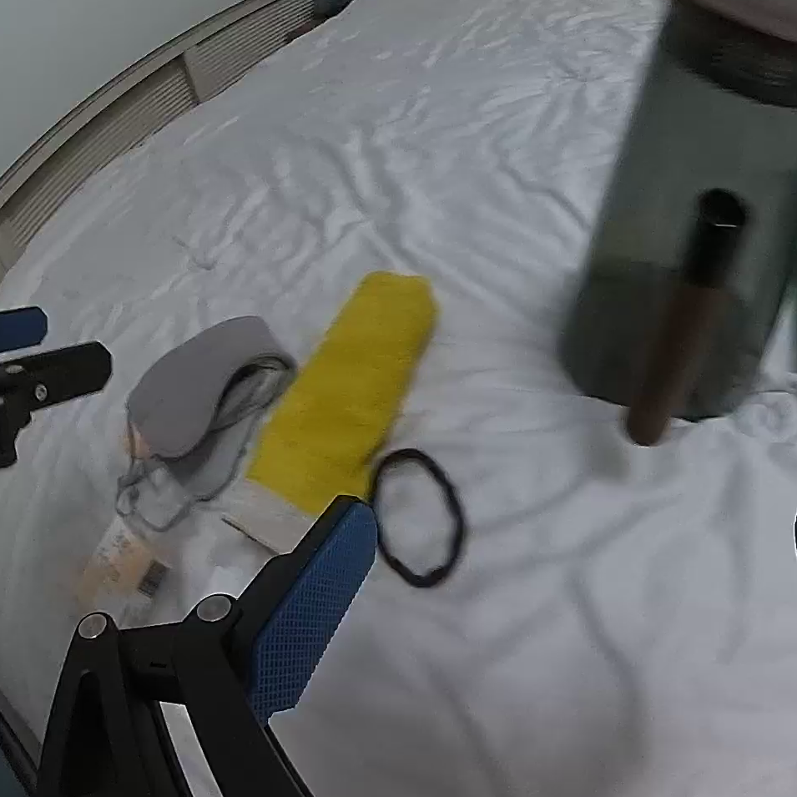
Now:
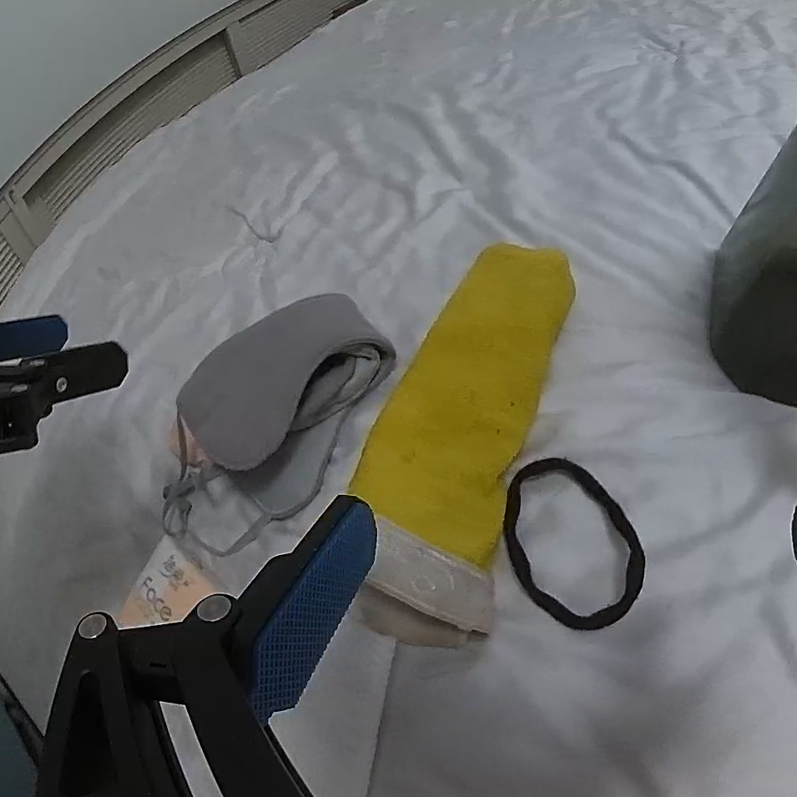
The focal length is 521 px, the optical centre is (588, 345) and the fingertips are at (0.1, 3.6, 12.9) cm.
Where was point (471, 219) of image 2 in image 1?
[368, 248]
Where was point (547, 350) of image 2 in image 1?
[411, 359]
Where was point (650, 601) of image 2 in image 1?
[475, 565]
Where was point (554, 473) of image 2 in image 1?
[409, 461]
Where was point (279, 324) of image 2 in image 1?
[207, 341]
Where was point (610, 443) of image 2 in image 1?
[455, 436]
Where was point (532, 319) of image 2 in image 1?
[400, 334]
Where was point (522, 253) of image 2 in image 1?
[394, 279]
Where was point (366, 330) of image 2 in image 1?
[273, 345]
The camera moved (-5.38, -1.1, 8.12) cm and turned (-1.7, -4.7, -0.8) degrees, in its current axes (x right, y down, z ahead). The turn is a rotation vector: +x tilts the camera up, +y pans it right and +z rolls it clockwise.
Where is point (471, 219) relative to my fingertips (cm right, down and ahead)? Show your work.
In image 1: (368, 248)
Lens distortion: too large to triangulate
Depth ≈ 33.2 cm
Right of the camera ≈ -7.8 cm
Down from the camera ≈ -8.4 cm
Offset = (right, down, depth) - fingertips = (-7.8, -8.4, 33.2) - (0.1, 3.6, 12.9) = (-7.9, -12.0, 20.3) cm
Between the fingers? no
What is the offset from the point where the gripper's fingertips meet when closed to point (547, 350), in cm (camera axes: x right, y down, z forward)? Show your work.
In image 1: (411, 359)
Lens distortion: too large to triangulate
Depth ≈ 24.1 cm
Right of the camera = (x - centre x) * depth / focal length = (547 - 588) * 24.1 / 521 = -1.9 cm
Down from the camera = (y - centre y) * depth / focal length = (350 - 345) * 24.1 / 521 = 0.2 cm
Offset = (right, down, depth) - fingertips = (-1.9, 0.2, 24.1) - (0.1, 3.6, 12.9) = (-2.0, -3.4, 11.2) cm
Between the fingers? no
